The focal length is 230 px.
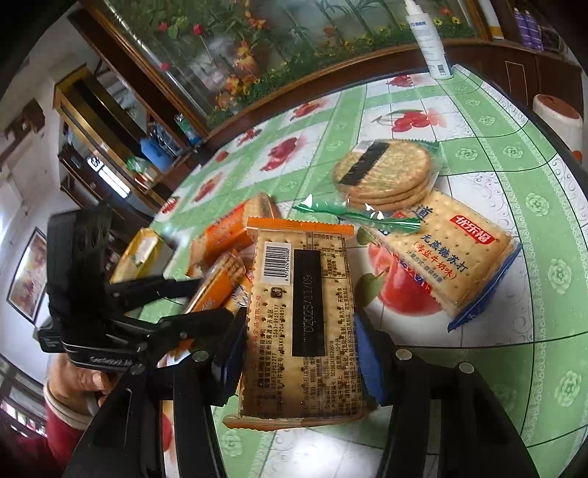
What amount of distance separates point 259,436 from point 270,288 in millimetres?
103

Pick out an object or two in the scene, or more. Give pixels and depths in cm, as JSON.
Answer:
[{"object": "blue soda-cracker pack", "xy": [452, 257], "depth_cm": 9.8}]

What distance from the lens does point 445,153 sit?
0.163m

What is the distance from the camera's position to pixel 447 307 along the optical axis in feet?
0.313

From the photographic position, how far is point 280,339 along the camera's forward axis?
95 millimetres

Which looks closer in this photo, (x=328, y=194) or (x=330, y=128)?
(x=328, y=194)

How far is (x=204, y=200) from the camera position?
1.325 feet

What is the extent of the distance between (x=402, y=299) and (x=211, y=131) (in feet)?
5.345

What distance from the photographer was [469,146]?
0.151m

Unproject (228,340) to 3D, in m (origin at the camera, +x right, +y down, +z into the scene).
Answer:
(-0.030, 0.036, 0.086)

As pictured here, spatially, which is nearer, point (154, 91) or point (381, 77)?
point (381, 77)

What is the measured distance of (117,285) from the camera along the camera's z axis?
0.168 metres

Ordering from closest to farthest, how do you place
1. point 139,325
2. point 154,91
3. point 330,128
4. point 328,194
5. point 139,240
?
point 139,325
point 328,194
point 330,128
point 139,240
point 154,91

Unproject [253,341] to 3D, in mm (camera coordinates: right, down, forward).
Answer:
(-21, 40, 95)

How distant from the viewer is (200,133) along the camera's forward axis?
4.325 feet

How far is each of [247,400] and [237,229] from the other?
0.170m

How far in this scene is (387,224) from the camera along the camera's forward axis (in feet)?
0.393

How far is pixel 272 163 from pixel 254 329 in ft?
0.950
